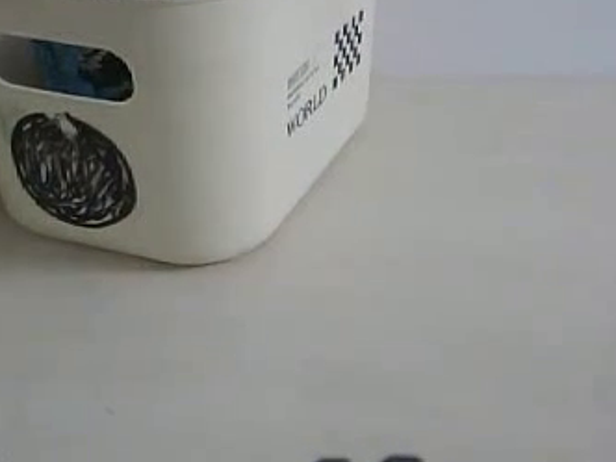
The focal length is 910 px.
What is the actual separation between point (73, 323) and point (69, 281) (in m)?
0.036

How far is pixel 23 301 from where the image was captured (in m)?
0.455

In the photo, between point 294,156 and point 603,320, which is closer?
point 603,320

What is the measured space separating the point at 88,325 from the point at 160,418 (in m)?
0.076

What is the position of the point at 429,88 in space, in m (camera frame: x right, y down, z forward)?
(0.087, -0.102, 0.655)

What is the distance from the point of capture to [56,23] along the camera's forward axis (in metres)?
0.406

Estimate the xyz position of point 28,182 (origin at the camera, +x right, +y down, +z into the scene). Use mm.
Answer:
(-138, -23, 472)

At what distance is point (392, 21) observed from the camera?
650 mm

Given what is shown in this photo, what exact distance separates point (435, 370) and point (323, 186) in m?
0.172

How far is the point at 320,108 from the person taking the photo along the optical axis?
507 millimetres

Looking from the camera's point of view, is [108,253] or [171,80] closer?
[171,80]

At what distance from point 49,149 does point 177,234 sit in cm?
7.2

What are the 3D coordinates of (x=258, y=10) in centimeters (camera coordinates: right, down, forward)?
(-2.1, -9.5, 40.4)

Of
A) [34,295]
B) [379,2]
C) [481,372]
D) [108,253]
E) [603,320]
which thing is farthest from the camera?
[379,2]

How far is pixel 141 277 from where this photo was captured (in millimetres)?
468

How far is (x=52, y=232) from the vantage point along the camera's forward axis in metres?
0.489

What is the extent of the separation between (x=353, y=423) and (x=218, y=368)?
7.0 cm

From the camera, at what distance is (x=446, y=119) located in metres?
0.611

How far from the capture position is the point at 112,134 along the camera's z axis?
17.00 inches

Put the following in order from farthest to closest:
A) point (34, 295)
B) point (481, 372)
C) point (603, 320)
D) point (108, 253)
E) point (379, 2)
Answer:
point (379, 2) → point (108, 253) → point (34, 295) → point (603, 320) → point (481, 372)

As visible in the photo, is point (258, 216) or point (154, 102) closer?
point (154, 102)

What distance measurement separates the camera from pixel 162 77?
0.404 m

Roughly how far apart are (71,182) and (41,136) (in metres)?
0.026
